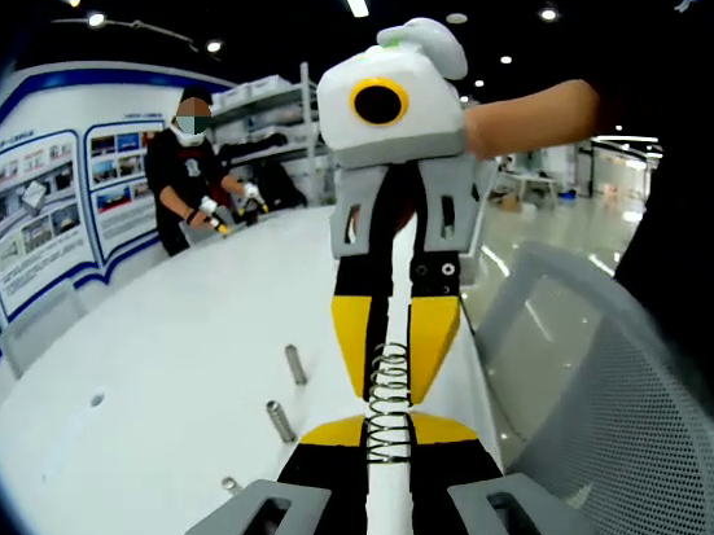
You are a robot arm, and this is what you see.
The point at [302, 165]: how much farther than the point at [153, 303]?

2067 mm.

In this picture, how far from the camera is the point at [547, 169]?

4693 mm.

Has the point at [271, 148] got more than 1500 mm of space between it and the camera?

Yes.

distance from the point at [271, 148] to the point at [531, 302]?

2430 mm.

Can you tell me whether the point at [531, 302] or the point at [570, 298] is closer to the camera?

The point at [570, 298].

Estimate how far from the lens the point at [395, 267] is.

649 mm.

